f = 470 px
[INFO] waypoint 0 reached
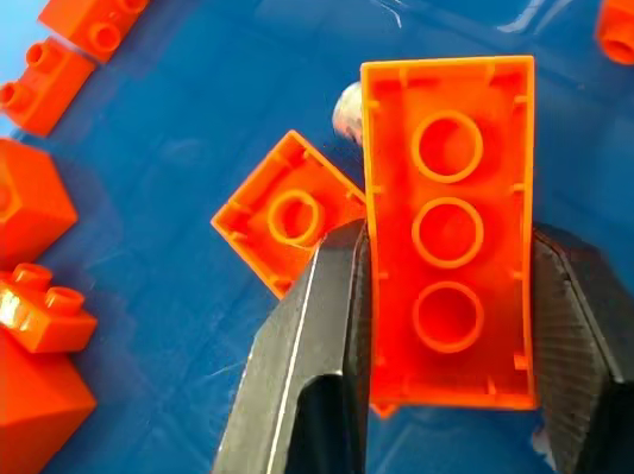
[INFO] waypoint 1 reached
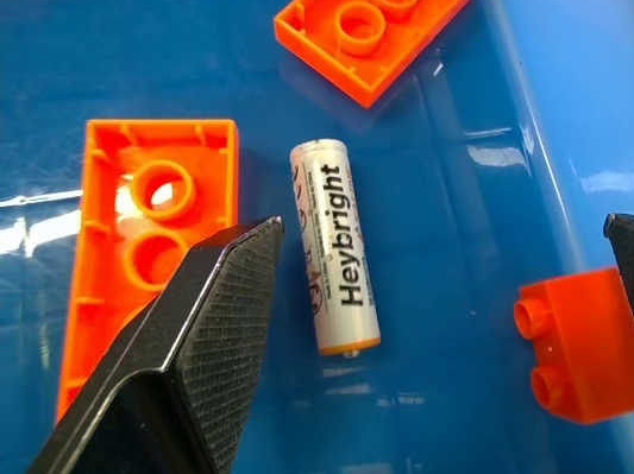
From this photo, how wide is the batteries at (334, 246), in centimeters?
1.4 cm.

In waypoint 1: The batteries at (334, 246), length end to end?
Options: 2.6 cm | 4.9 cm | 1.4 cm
4.9 cm

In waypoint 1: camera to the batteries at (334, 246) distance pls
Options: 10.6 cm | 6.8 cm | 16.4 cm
10.6 cm

